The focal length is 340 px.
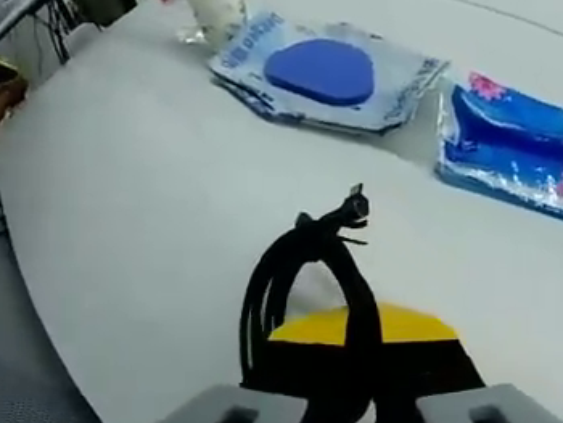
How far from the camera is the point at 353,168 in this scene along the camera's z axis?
0.236 m

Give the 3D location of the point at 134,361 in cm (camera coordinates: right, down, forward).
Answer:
(-10.5, 10.5, 20.4)

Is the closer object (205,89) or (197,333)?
(197,333)

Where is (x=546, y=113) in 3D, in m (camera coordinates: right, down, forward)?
(0.204, -0.071, 0.198)

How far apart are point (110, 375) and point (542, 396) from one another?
0.273 m

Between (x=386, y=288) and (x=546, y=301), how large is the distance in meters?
0.100

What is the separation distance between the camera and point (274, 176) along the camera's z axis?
9.79 inches

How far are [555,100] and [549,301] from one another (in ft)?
0.618

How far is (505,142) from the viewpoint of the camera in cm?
19.5

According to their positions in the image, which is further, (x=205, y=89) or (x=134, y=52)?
(x=134, y=52)

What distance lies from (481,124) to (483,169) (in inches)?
1.28

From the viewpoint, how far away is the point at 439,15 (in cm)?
30.9

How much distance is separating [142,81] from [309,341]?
1.233 ft

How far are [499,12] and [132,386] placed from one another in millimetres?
518

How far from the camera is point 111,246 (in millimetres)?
254

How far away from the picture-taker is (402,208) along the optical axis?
0.211 metres

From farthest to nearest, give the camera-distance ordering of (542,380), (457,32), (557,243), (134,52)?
(134,52) → (457,32) → (557,243) → (542,380)

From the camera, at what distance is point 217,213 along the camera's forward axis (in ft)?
0.804

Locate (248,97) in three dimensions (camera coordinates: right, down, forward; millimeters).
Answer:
(-32, -100, 291)

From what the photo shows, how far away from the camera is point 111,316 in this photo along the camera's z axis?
0.225m

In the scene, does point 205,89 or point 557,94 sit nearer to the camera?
point 557,94

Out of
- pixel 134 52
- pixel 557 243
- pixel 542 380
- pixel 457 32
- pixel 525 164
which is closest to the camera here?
pixel 542 380

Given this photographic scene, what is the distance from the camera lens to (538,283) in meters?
0.161
